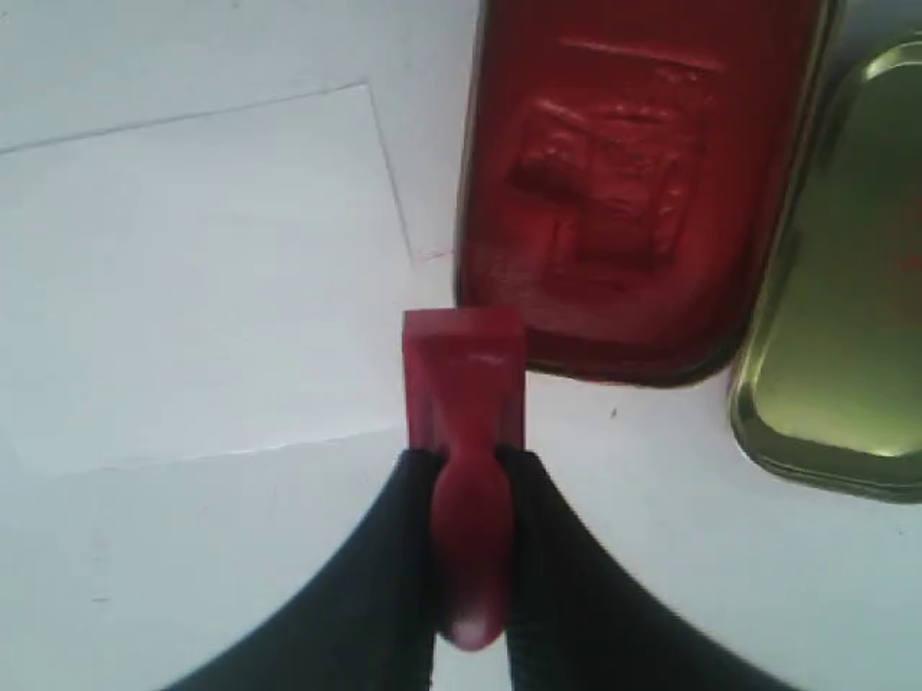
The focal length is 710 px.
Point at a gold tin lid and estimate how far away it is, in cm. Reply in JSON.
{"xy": [843, 288], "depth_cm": 21.0}
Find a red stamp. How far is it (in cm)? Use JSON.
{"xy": [464, 380], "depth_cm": 10.9}
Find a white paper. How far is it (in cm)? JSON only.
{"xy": [203, 275], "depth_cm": 21.7}
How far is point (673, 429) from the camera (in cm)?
22.7
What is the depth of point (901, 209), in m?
0.202
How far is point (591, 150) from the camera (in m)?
0.190
